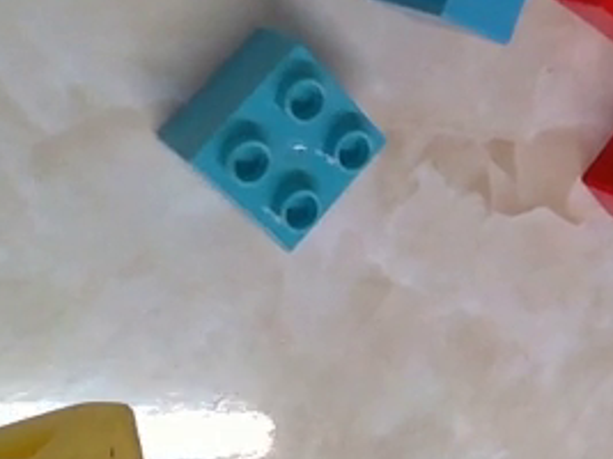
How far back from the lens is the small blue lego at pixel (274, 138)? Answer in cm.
18.0 cm
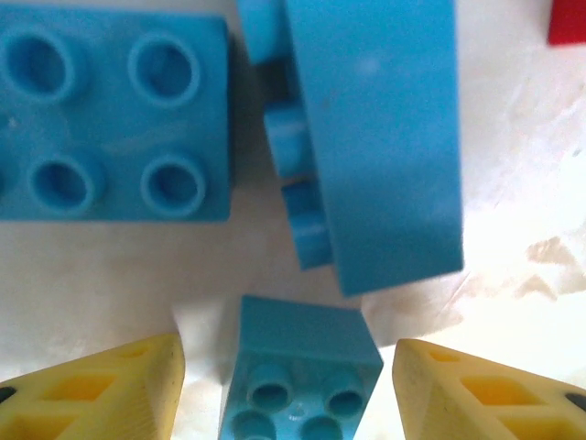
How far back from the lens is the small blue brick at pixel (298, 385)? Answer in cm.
7.6 cm
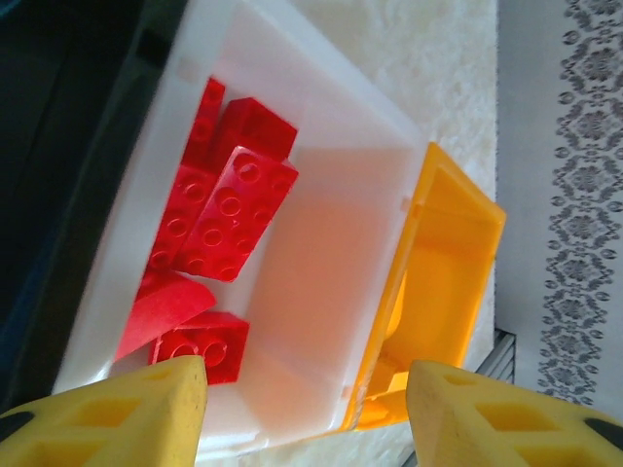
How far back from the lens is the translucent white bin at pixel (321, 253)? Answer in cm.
19.5 cm
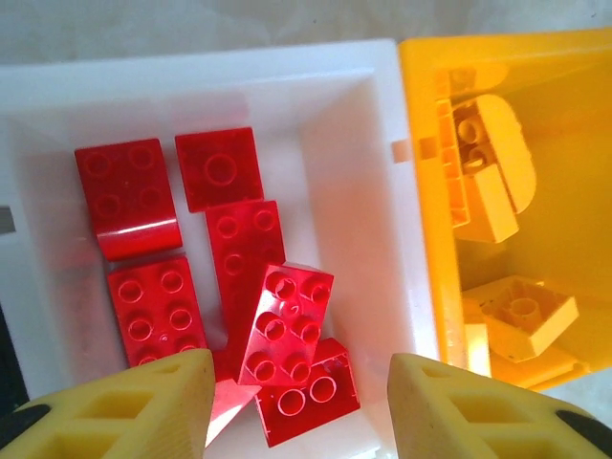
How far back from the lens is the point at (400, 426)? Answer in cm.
8.5 cm
